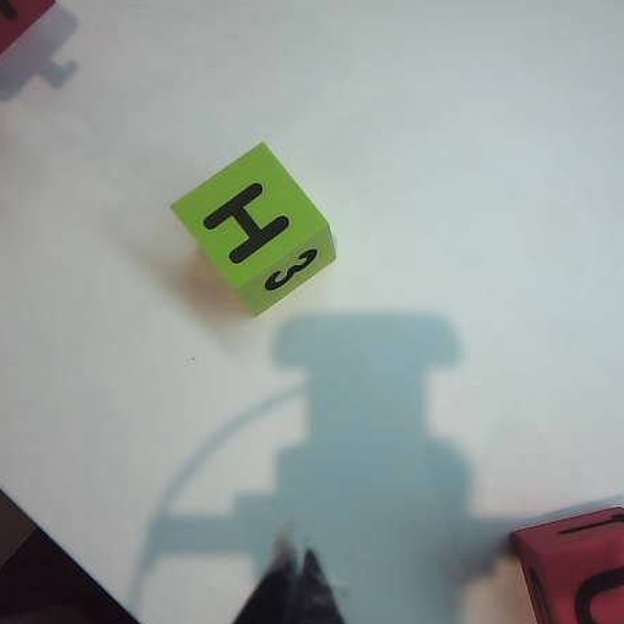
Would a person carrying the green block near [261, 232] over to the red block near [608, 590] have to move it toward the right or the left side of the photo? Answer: right
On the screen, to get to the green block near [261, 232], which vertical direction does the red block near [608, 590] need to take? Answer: up
